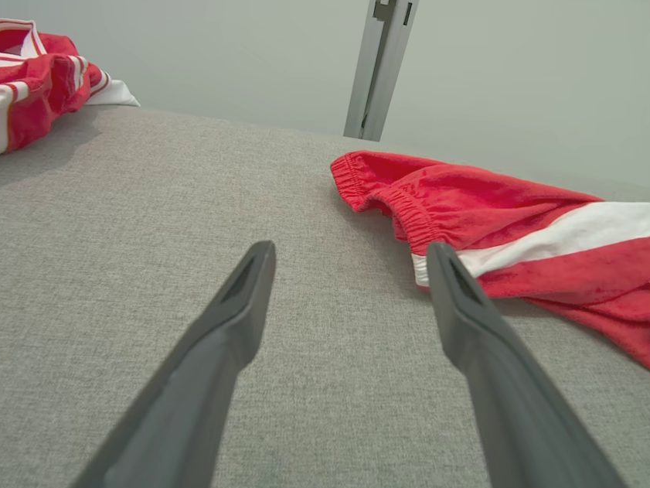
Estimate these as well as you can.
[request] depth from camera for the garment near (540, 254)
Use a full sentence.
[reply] Relative to the camera, the garment near (540, 254) sits at a depth of 0.223 m.
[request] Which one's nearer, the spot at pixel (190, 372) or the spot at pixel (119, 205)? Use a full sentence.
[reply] Weighing the spot at pixel (190, 372) against the spot at pixel (119, 205) for camera distance, the nearer is the spot at pixel (190, 372).
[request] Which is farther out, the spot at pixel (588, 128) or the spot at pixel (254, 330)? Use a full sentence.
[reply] Depth comparison of the spot at pixel (588, 128) and the spot at pixel (254, 330): the farther is the spot at pixel (588, 128).
